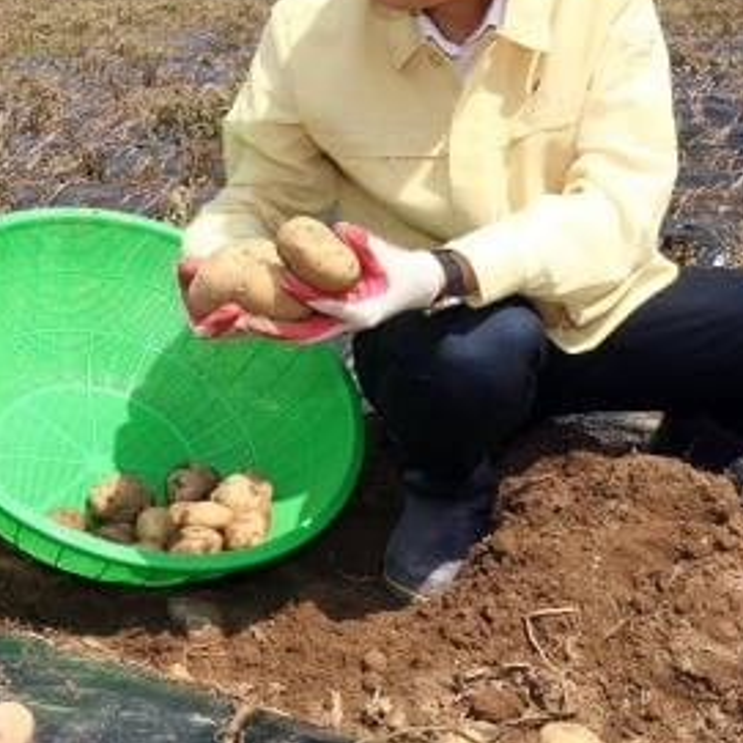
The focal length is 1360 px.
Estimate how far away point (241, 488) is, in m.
2.29
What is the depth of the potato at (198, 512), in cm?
220.1
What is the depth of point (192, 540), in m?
2.16
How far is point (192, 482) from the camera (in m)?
2.36
